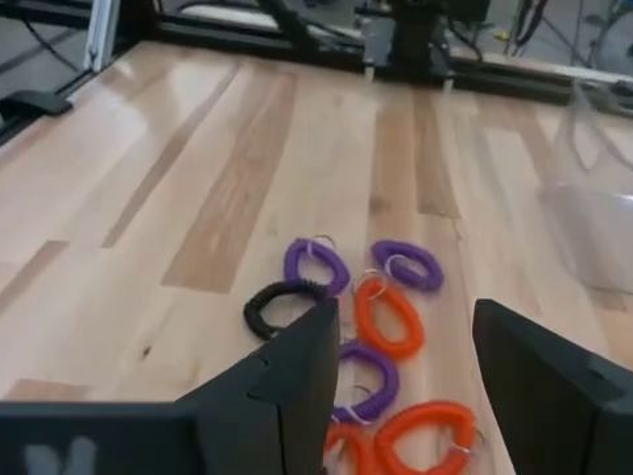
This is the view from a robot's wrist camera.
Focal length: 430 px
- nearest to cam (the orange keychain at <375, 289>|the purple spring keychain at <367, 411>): the purple spring keychain
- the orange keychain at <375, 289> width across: 5.7 cm
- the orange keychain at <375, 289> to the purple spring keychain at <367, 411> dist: 8.9 cm
